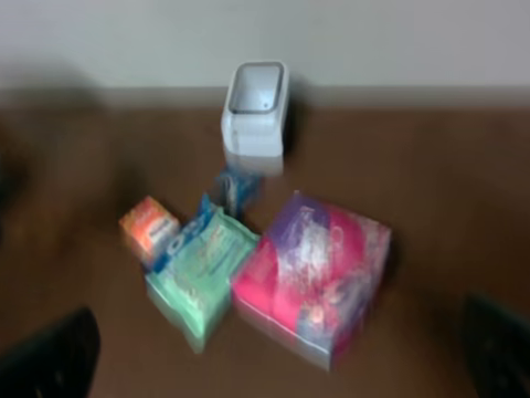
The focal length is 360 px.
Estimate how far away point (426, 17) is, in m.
0.440
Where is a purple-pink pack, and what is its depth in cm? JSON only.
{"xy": [306, 281], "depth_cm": 33.6}
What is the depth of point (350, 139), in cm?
50.1
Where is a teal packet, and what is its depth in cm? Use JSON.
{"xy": [202, 258], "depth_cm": 39.6}
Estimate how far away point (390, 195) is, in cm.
43.3
